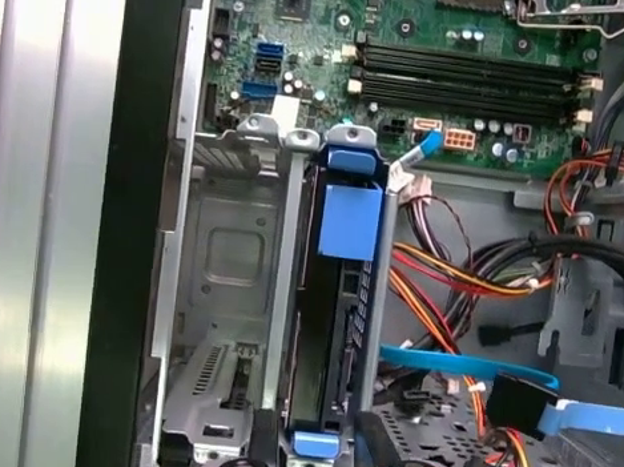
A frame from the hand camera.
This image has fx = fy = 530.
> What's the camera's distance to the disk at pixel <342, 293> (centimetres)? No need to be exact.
20
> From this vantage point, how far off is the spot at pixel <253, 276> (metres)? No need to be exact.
0.35
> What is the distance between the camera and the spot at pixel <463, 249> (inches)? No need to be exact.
14
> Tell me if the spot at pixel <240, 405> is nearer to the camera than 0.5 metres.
yes
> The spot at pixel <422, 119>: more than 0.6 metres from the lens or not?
no
